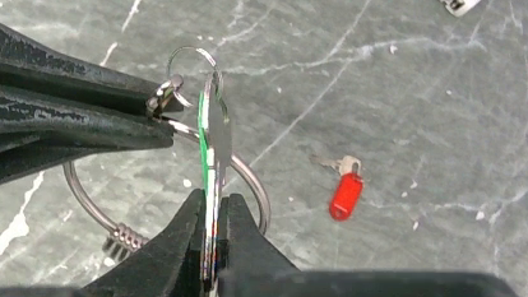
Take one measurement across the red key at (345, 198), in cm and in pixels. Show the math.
Real size ~ 5.0 cm
Opposite edges: (336, 219), (357, 173)
Size in pixels = sqrt((357 - 336)**2 + (219 - 173)**2) = 51 px
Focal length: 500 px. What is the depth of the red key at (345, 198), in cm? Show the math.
Distance = focal length * real size / size in pixels = 500 * 5.0 / 51 = 49.0 cm
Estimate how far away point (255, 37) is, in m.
0.50
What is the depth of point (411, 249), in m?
0.48
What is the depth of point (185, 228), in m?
0.11
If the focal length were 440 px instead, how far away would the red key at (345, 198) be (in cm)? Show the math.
Distance = focal length * real size / size in pixels = 440 * 5.0 / 51 = 43.1 cm
